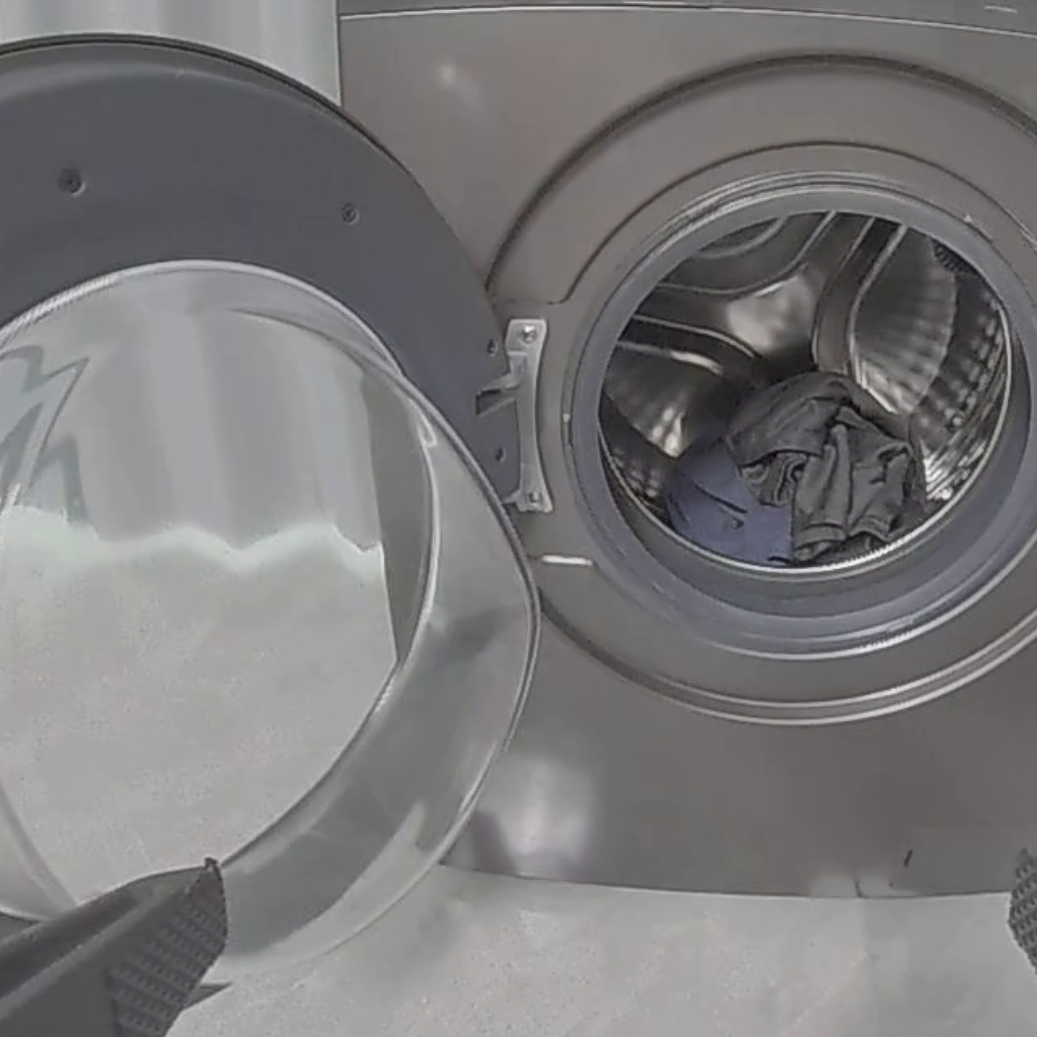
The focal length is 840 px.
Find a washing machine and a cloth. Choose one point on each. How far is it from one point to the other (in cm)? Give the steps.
Washing machine: pixel (132, 457), depth: about 29.4 cm
Cloth: pixel (812, 449), depth: about 69.6 cm
Offset in the image plane: about 35.5 cm
Depth offset = 69.6 - 29.4 = 40.2 cm
Total distance = sqrt(offset in the image plane^2 + depth offset^2) = sqrt(35.5^2 + 40.2^2) = 53.6 cm
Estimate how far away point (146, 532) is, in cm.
30.8
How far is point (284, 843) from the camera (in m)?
0.402
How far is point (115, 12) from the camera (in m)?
0.922
